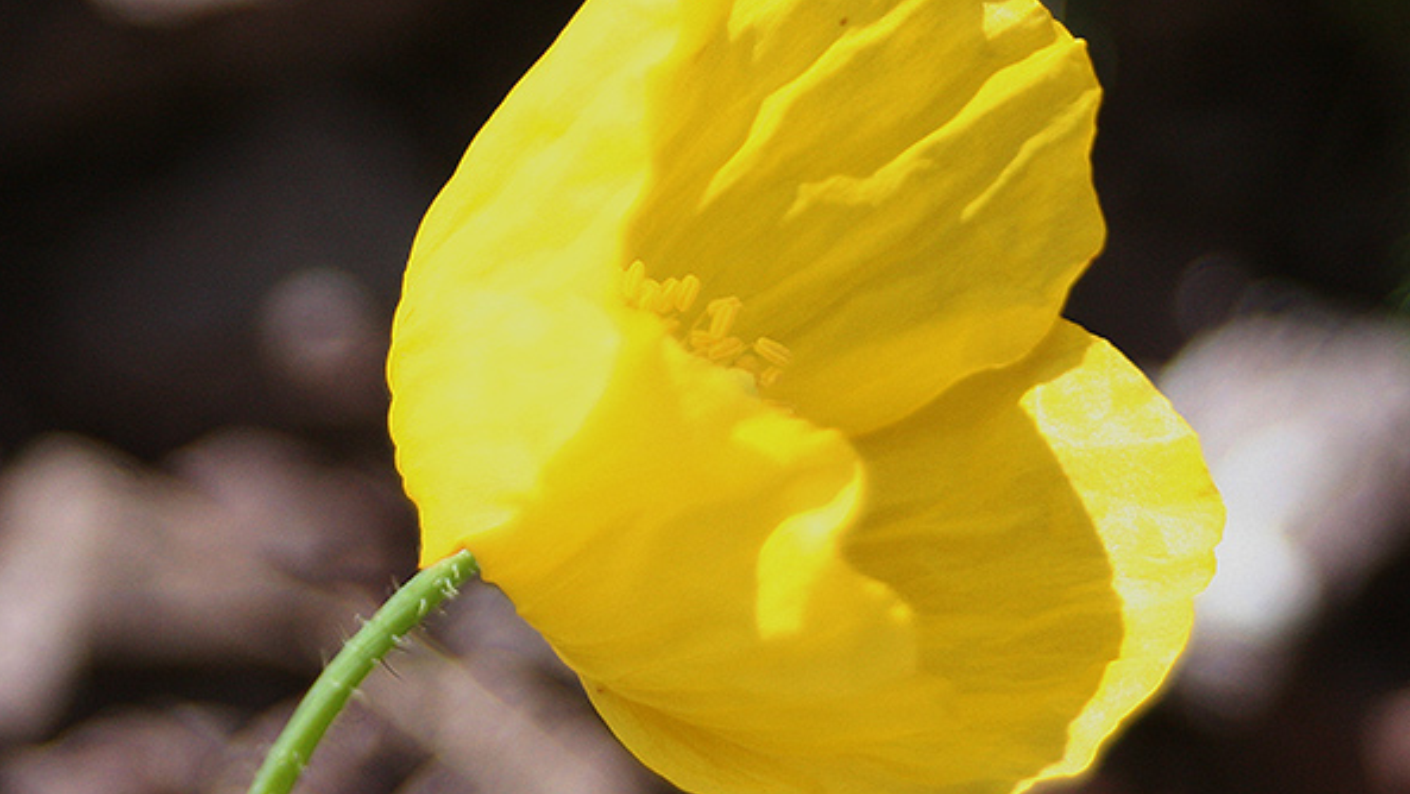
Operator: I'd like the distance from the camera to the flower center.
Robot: about 10.7 cm
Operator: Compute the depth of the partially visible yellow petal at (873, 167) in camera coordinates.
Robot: about 10.6 cm
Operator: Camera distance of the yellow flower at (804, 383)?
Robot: about 10.7 cm
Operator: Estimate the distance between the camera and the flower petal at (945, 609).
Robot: about 10.4 cm
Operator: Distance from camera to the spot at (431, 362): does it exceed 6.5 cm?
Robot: yes
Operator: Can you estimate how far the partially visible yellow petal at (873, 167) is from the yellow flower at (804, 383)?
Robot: about 1.1 cm
